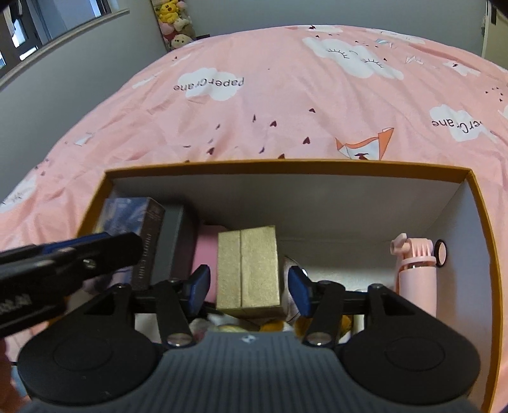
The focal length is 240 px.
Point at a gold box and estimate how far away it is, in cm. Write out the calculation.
Pixel: (247, 264)
Edges: (217, 276), (278, 270)
Size in pixels = sqrt((278 - 217)**2 + (276 - 270)**2) = 61 px
True size ~ 3.4 cm
Depth = focal length * true size / size in pixels = 240 * 3.4 / 61 = 13.4 cm
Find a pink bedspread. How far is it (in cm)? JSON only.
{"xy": [334, 92], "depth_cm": 34.6}
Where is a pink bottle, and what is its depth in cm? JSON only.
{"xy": [415, 273], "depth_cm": 12.3}
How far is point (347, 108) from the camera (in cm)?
31.8
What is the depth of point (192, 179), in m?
0.169
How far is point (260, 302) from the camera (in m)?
0.120
